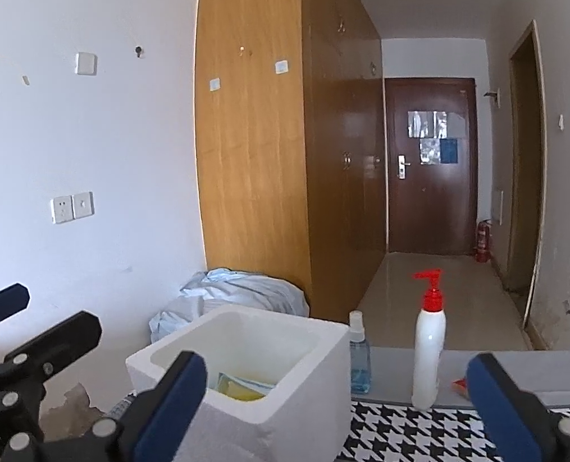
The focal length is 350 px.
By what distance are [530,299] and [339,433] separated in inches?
82.63

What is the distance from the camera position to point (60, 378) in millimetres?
960

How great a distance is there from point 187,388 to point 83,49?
1.395 metres

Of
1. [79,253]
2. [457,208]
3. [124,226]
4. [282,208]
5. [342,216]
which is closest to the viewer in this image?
[79,253]

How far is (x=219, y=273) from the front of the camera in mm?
1742

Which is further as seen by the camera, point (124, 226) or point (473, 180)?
point (473, 180)

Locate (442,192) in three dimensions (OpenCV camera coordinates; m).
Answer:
(1.736, -0.455, 3.546)

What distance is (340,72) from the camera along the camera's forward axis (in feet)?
6.426

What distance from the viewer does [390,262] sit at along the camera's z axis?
355.8 cm

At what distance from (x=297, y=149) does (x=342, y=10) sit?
126.4 cm

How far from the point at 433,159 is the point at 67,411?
3830 millimetres

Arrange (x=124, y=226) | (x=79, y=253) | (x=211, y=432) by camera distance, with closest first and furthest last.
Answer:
(x=211, y=432), (x=79, y=253), (x=124, y=226)

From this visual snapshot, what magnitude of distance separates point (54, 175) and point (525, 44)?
2.727 m

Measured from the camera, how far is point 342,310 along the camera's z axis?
2.119 m

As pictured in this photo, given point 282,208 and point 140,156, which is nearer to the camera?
point 140,156

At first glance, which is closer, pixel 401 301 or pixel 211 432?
pixel 211 432

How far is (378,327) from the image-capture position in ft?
7.088

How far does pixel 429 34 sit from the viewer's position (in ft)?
10.377

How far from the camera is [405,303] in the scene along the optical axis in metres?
2.494

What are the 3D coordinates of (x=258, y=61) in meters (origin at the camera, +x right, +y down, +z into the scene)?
(-0.149, -0.797, 1.480)

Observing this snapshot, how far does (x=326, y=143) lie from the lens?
175.5 cm

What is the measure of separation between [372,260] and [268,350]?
2.736m

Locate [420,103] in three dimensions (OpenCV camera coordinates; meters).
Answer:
(1.464, -1.462, 3.451)
